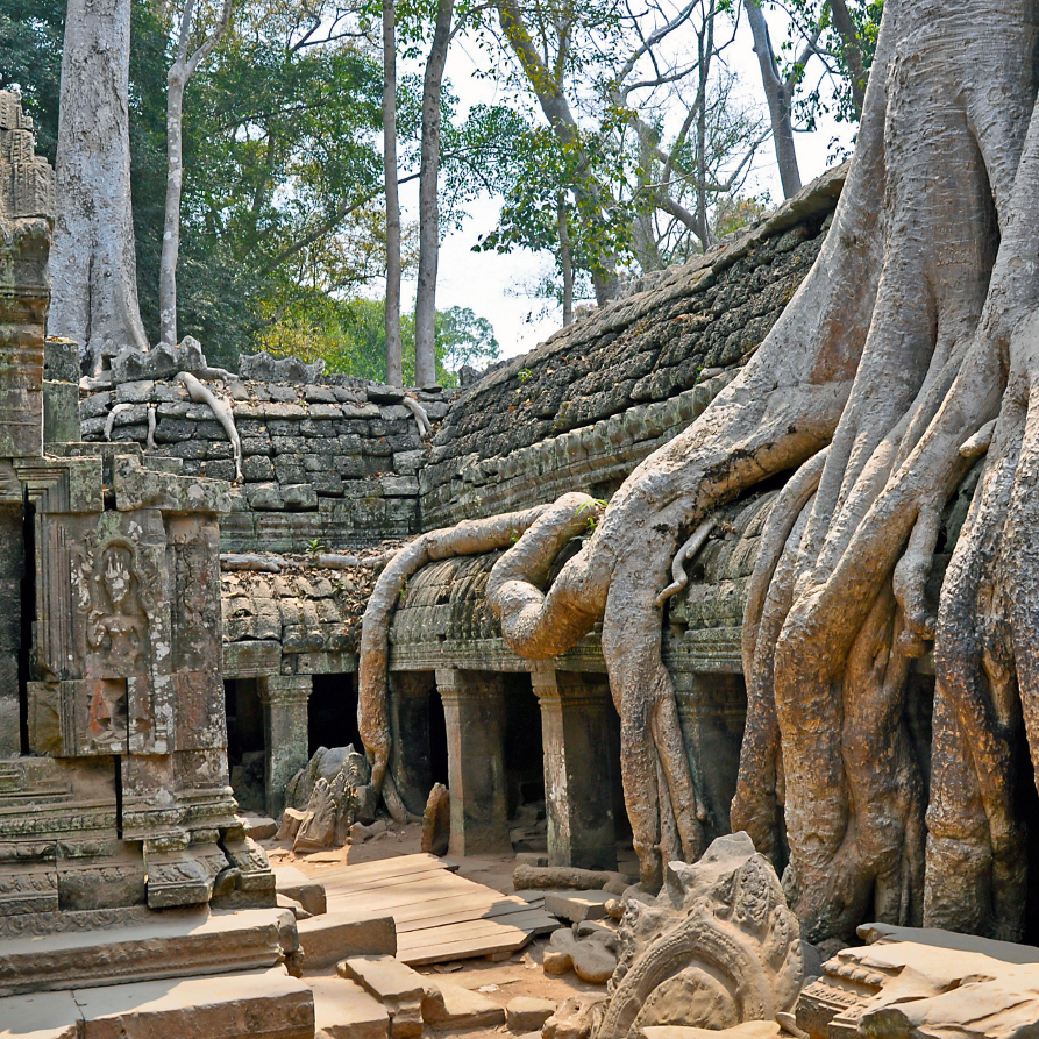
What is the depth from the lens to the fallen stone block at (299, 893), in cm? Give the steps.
Edges: (273, 871), (326, 905)
Actual size across the view ~ 30.1 cm
Apparent size = sqrt((326 - 273)**2 + (905 - 871)**2) = 63 px
Focal length ~ 1240 px
Depth = focal length * actual size / apparent size = 1240 * 30.1 / 63 = 592.4 cm
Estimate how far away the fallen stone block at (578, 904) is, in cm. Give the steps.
Edges: (544, 896), (612, 896)
Actual size across the view ~ 37.3 cm
Apparent size = 612 - 544 = 68 px
Depth = focal length * actual size / apparent size = 1240 * 37.3 / 68 = 680.2 cm
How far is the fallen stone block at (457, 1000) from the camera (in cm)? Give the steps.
Edges: (421, 1000), (504, 1018)
Actual size across the view ~ 36.7 cm
Apparent size = sqrt((504 - 421)**2 + (1018 - 1000)**2) = 85 px
Depth = focal length * actual size / apparent size = 1240 * 36.7 / 85 = 535.4 cm
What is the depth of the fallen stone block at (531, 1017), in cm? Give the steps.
Edges: (505, 1008), (556, 1008)
Actual size across the view ~ 22.1 cm
Apparent size = 556 - 505 = 51 px
Depth = focal length * actual size / apparent size = 1240 * 22.1 / 51 = 537.3 cm
